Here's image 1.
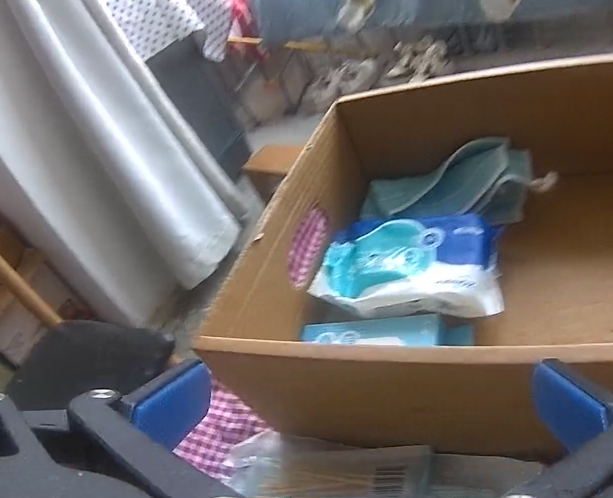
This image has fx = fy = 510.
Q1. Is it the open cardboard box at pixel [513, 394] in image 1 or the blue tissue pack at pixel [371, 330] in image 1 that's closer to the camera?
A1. open cardboard box

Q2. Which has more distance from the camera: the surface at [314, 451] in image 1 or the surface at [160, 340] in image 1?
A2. surface at [160, 340] in image 1

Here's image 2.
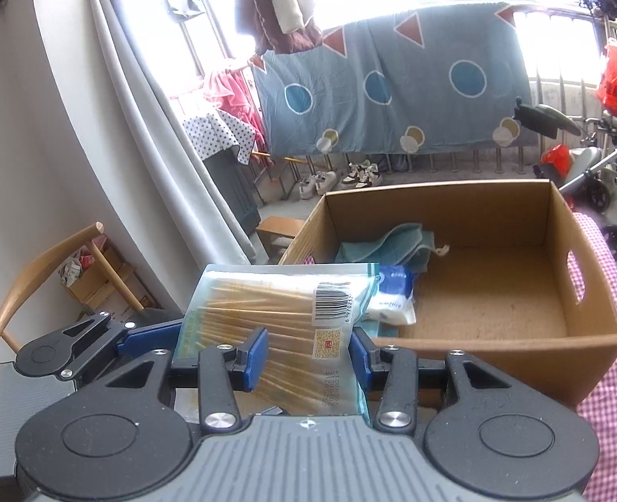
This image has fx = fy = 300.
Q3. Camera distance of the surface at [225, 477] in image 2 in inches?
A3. 1.7

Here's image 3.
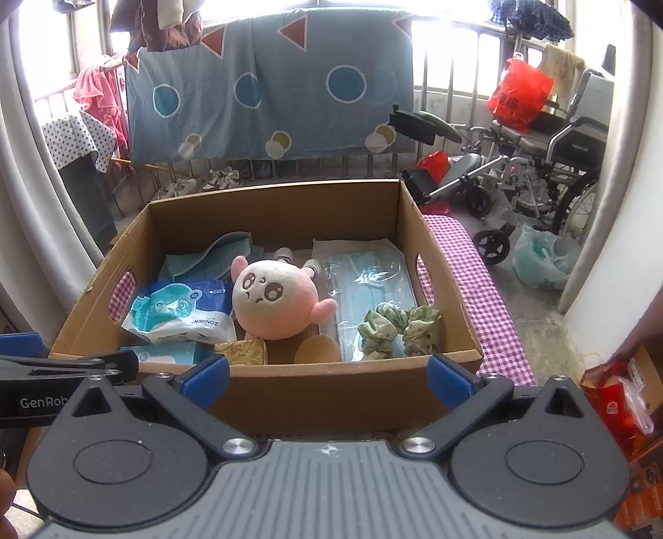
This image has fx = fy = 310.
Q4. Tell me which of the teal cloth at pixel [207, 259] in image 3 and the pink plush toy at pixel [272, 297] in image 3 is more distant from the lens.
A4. teal cloth

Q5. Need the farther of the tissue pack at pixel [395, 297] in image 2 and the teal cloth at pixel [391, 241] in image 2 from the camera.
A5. teal cloth

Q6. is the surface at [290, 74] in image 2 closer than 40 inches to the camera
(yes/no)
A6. No

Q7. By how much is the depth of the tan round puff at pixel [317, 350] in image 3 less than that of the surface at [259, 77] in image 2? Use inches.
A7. 55.4

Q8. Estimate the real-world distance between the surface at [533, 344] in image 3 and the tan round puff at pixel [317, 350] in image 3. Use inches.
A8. 33.1

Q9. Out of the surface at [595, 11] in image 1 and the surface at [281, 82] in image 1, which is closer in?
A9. surface at [595, 11] in image 1

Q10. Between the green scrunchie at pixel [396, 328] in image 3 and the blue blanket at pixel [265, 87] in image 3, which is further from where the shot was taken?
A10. blue blanket

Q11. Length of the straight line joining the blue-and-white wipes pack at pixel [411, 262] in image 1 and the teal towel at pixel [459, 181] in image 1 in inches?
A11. 3.9

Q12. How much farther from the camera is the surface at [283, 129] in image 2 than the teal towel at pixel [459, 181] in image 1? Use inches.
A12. 58.4

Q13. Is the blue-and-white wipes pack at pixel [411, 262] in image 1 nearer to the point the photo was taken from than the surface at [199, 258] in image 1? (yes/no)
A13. Yes

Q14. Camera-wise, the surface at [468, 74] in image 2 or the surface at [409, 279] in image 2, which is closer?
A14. surface at [409, 279] in image 2

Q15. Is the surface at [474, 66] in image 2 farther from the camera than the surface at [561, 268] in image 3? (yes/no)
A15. Yes

